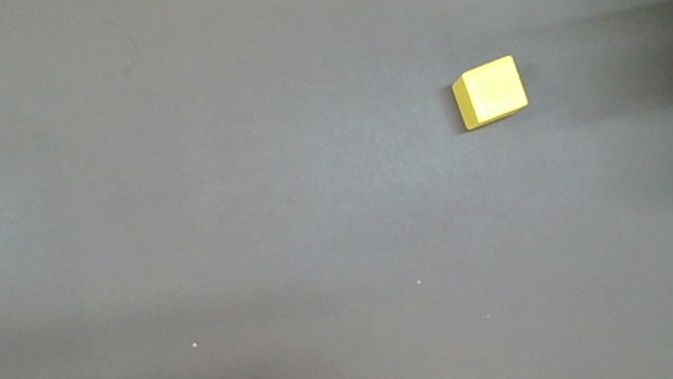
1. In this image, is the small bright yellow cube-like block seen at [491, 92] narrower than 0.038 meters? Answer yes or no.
No
